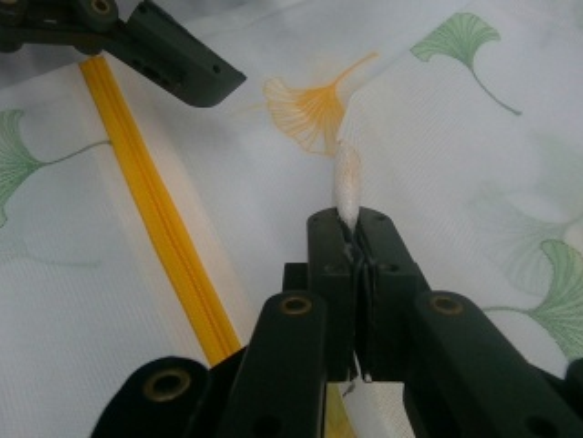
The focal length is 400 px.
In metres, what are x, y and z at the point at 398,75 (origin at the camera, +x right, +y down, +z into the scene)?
(0.048, -0.064, 0.175)

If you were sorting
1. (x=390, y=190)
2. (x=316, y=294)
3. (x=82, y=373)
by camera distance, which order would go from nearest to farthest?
(x=316, y=294)
(x=82, y=373)
(x=390, y=190)

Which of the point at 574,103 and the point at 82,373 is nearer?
the point at 82,373

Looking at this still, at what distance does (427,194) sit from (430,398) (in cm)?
9.8

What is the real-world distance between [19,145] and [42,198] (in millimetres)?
29

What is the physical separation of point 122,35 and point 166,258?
0.07 meters

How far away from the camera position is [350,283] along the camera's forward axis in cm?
8.0

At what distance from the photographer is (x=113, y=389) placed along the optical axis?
0.412ft

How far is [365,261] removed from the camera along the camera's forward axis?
0.09 m

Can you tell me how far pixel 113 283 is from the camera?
140 millimetres

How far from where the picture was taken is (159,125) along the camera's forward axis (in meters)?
0.17

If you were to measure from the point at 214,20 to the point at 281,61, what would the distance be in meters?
0.04

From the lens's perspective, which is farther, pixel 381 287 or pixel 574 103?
pixel 574 103

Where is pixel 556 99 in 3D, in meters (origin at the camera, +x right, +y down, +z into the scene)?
(0.115, -0.052, 0.165)

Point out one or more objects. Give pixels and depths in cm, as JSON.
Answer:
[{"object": "yellow zipper", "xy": [159, 219], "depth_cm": 14.9}, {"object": "white cloth", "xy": [490, 137], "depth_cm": 15.8}]

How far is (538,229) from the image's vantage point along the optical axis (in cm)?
14.0

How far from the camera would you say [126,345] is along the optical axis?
0.429ft

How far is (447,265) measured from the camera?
13.6 centimetres
